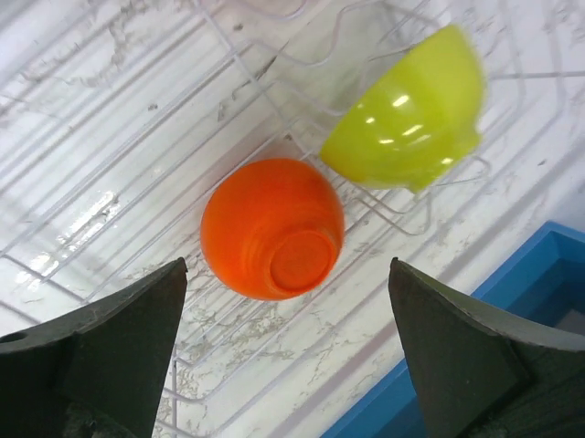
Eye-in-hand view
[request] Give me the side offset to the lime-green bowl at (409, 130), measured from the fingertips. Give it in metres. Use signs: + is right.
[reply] 0.065
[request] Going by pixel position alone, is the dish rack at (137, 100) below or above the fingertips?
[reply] above
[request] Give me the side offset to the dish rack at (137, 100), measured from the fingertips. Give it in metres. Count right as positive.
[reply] -0.098
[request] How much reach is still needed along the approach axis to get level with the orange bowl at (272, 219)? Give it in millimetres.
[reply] 65
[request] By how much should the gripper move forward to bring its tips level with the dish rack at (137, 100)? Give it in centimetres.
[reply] 13.0
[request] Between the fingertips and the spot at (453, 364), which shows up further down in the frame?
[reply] the spot at (453, 364)
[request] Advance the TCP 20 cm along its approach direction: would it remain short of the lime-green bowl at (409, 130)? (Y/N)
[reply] N
